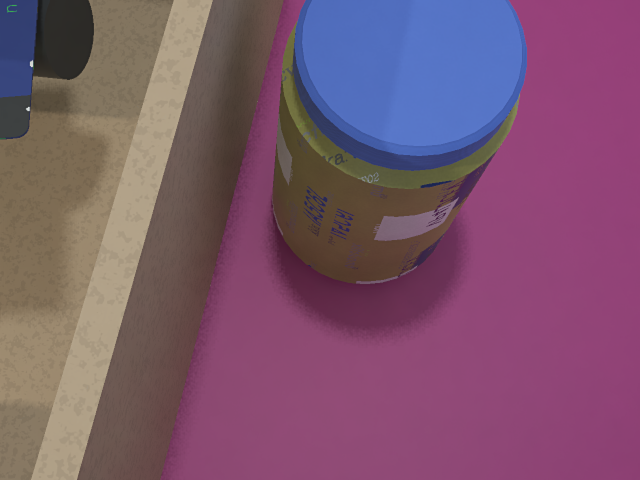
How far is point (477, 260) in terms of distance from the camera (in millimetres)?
397

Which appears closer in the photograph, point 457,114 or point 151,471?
point 457,114

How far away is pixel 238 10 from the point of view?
0.283 metres

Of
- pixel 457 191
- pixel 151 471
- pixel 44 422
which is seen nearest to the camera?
pixel 457 191

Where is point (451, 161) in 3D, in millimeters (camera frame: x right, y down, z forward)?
(37, -22, 277)

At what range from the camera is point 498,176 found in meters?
0.409

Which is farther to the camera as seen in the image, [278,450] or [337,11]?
[278,450]

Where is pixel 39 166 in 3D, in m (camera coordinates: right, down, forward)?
(-0.112, -0.029, 0.392)

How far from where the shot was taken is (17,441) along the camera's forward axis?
1.180 feet

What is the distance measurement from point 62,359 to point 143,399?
4.44 inches

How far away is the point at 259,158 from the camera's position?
40.3 centimetres

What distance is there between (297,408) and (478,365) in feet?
0.238

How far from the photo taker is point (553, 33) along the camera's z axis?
0.431m

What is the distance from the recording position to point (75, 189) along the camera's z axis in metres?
0.390

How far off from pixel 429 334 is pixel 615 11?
0.172 metres

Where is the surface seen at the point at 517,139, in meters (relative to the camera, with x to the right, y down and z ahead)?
(0.083, -0.042, 0.415)

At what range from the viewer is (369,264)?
358mm

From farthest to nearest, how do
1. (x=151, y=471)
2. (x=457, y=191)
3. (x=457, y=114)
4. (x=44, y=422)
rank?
1. (x=44, y=422)
2. (x=151, y=471)
3. (x=457, y=191)
4. (x=457, y=114)

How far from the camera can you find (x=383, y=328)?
1.265 feet

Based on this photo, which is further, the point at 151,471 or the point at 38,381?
the point at 38,381

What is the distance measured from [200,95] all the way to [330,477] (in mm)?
177

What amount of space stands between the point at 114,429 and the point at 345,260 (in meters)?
0.145

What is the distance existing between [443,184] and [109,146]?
166mm
